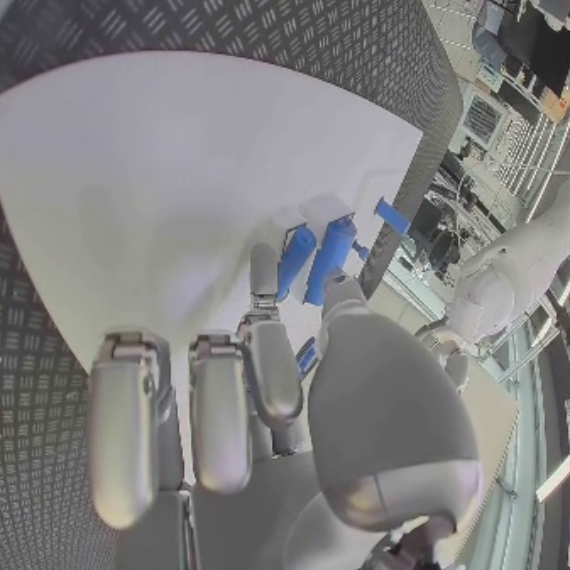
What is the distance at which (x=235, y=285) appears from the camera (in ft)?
0.464

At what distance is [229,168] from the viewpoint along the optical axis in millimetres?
96

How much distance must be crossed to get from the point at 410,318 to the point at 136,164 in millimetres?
1350

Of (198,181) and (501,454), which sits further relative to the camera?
(501,454)

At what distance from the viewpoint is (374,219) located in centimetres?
29.3

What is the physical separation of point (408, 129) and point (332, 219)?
6.83 inches

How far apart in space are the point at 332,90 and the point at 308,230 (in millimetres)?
70

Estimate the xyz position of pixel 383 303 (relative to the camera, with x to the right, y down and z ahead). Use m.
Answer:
(0.551, 0.077, 1.203)

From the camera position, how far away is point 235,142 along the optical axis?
9.2 cm

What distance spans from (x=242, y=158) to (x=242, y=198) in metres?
0.017

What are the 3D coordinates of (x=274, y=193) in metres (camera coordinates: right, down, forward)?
(-0.006, -0.042, 0.127)

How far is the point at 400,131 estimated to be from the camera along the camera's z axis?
211mm

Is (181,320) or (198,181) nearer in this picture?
(198,181)

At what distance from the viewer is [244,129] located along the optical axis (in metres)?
0.092

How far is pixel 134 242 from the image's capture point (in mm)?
78

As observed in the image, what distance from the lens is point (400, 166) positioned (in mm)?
268

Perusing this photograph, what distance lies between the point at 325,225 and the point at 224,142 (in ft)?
0.288

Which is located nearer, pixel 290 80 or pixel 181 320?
pixel 290 80

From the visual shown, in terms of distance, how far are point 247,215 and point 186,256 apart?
0.119 feet

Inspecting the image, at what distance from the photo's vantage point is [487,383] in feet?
2.975

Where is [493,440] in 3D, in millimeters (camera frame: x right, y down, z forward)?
(1132, 656, 779)

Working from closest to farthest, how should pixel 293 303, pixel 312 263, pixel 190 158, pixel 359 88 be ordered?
pixel 190 158 < pixel 359 88 < pixel 312 263 < pixel 293 303

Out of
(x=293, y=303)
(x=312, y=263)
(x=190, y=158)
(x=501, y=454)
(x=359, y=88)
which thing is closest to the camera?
(x=190, y=158)
